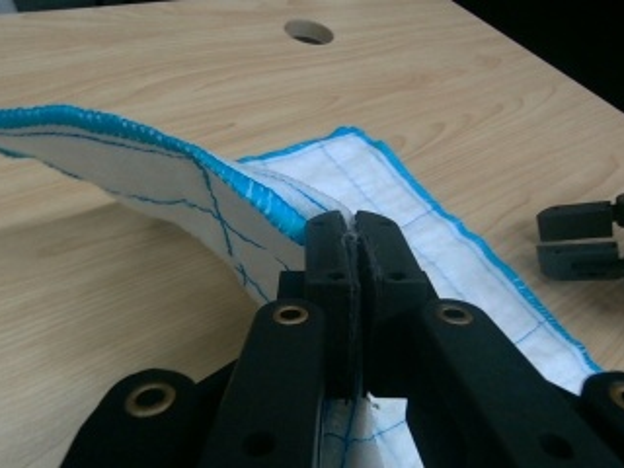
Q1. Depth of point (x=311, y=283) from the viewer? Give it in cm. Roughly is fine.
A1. 8 cm

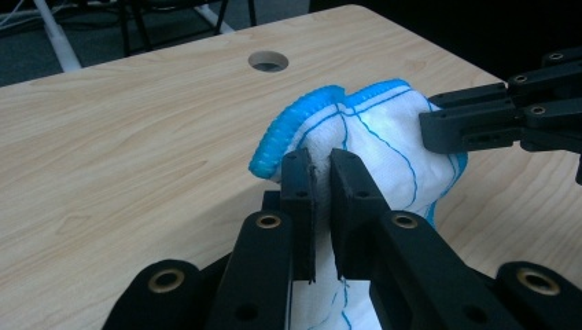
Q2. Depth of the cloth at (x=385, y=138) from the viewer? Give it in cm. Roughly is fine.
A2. 15 cm

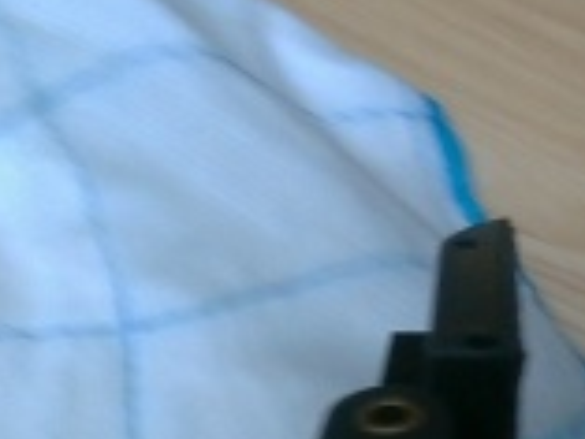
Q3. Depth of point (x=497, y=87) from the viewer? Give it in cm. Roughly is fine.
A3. 19 cm

